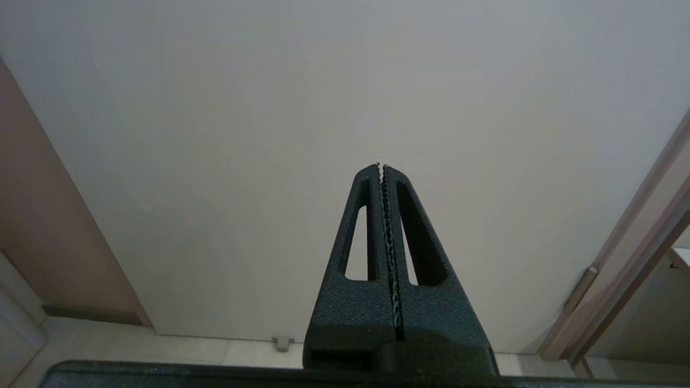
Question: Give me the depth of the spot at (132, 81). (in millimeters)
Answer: About 464 mm

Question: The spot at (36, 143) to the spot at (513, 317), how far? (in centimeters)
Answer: About 94.3 cm

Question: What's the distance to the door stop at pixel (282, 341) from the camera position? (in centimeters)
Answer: About 81.3 cm

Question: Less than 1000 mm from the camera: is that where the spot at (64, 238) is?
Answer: Yes

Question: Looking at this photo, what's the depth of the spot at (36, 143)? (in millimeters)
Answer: About 560 mm

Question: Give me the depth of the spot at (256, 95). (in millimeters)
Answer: About 463 mm

